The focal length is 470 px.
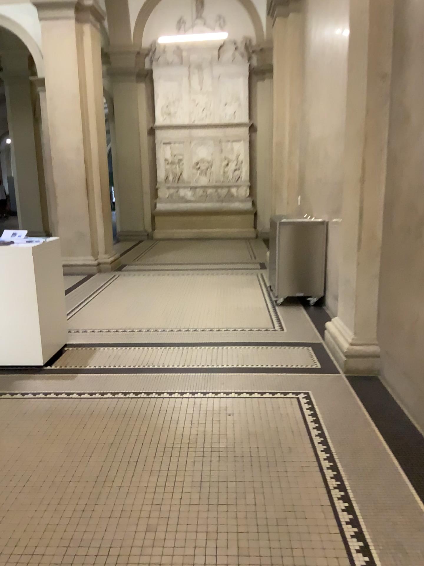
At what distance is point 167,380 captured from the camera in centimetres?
354

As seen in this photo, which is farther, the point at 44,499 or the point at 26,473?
the point at 26,473

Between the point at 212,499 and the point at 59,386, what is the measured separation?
1.70 m

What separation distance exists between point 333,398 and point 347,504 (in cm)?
108

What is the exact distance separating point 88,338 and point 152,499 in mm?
2518

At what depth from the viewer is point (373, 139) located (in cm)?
332

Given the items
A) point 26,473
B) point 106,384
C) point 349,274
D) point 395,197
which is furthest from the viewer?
point 349,274

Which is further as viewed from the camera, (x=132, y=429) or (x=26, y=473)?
(x=132, y=429)

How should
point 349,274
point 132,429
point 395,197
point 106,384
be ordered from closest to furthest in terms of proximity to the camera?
point 132,429 → point 395,197 → point 106,384 → point 349,274

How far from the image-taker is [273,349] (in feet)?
13.5

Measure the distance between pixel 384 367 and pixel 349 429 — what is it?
912 mm

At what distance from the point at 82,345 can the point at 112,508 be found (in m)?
2.38

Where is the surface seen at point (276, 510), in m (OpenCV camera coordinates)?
(0.29, 1.05, 2.11)

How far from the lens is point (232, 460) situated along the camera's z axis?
250cm

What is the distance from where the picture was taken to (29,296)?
146 inches

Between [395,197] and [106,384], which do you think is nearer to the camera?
[395,197]

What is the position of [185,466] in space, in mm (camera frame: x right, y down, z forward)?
(-133, 988, 2443)

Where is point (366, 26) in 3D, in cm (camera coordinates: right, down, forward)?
(107, -173, 324)

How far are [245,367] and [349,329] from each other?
871 millimetres

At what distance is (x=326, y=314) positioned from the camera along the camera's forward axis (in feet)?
15.8

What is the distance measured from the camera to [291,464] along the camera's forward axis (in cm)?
245

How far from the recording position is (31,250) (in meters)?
3.68

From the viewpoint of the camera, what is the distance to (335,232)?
4559 millimetres
